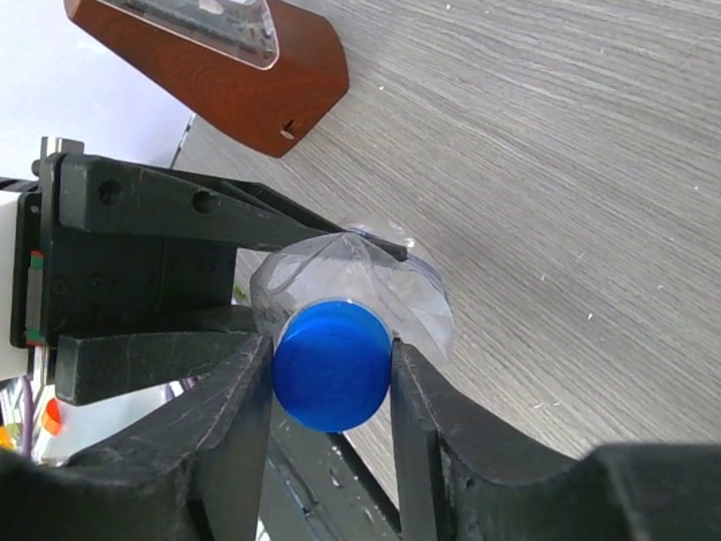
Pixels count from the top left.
Input: Which is farther out, the spot at pixel column 232, row 348 or the spot at pixel column 477, row 153? Reply in plain English.
Output: Of the spot at pixel column 232, row 348 and the spot at pixel column 477, row 153, the more remote from the camera is the spot at pixel column 477, row 153.
Input: Give me the range from the camera to the spot at pixel column 247, row 4. Reply in plain English.
Output: The spot at pixel column 247, row 4 lies at roughly 0.448 meters from the camera.
Input: Please report the distance between the lens and the spot at pixel column 454, row 443. Reply in plain English.
Output: In camera coordinates, the spot at pixel column 454, row 443 has a depth of 0.079 meters.
Input: Who's closer to the camera, the spot at pixel column 42, row 451 or the spot at pixel column 138, row 352? Reply in plain English.
Output: In this photo, of the spot at pixel column 42, row 451 and the spot at pixel column 138, row 352, the one closer to the camera is the spot at pixel column 138, row 352.
Input: Estimate the distance between the camera and the spot at pixel column 167, row 282. Reply in plain English.
Output: The estimated depth of the spot at pixel column 167, row 282 from the camera is 0.216 meters.
Input: Kindly provide the distance between the spot at pixel column 167, row 282 and the spot at pixel column 477, row 153. Reply in plain English.
Output: The segment joining the spot at pixel column 167, row 282 and the spot at pixel column 477, row 153 has a length of 0.227 meters.
